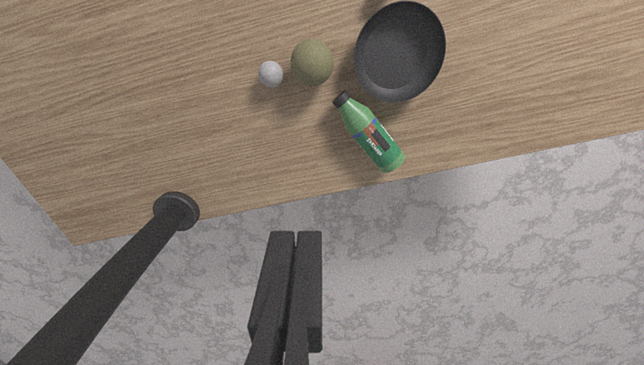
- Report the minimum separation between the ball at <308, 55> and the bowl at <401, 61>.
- 3 cm
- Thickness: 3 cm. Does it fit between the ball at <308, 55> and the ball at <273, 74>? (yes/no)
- no
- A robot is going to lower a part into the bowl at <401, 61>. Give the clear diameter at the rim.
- 14 cm
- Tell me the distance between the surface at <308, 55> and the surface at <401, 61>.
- 16 cm
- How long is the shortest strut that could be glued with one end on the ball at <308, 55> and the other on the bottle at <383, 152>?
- 3 cm
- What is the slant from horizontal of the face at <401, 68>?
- 0 deg
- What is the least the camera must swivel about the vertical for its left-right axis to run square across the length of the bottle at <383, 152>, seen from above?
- 42 deg
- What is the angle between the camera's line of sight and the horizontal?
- 64 deg
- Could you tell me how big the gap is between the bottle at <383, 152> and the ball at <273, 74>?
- 9 cm
